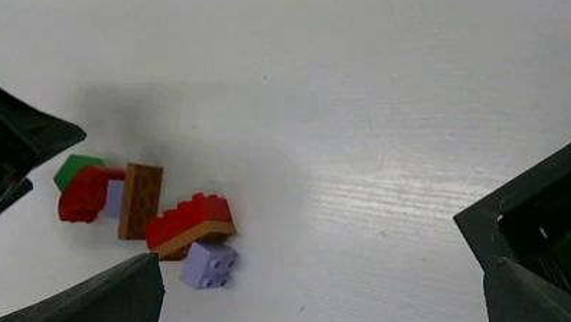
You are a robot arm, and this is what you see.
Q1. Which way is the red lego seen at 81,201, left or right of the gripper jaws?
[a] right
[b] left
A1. [b]

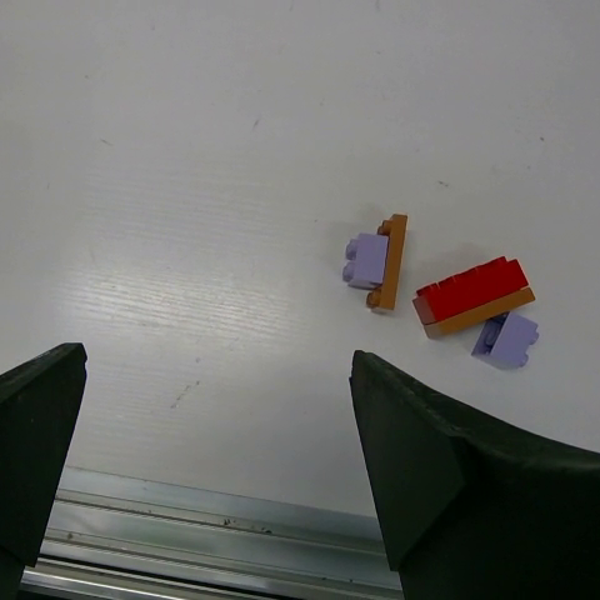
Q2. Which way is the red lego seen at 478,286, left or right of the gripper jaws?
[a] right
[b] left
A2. [a]

